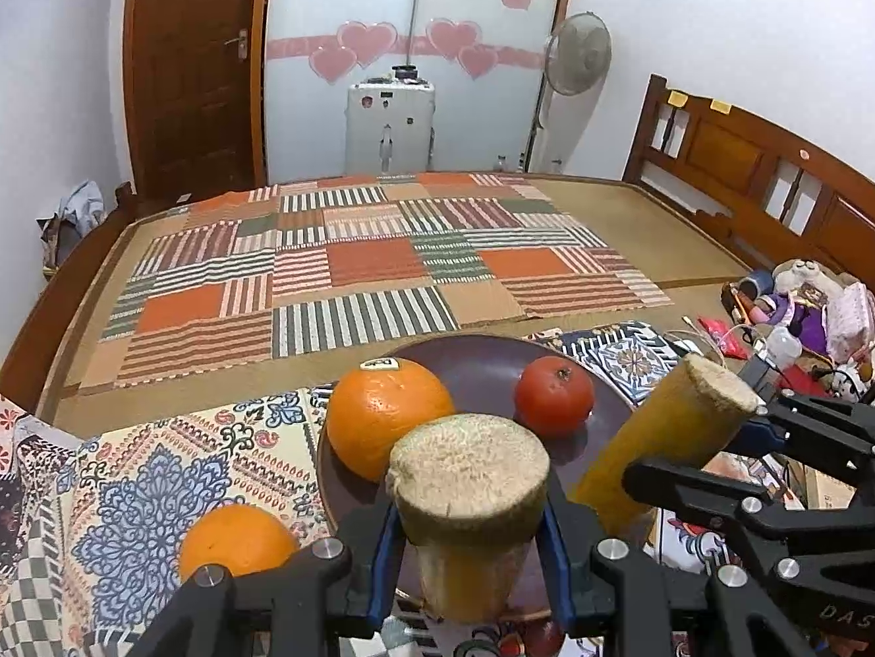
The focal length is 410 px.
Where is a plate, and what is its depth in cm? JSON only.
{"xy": [485, 359], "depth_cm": 28.2}
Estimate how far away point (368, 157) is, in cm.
148.8
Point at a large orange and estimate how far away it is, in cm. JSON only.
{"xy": [388, 409], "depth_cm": 18.4}
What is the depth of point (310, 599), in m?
0.061
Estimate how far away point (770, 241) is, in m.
1.018
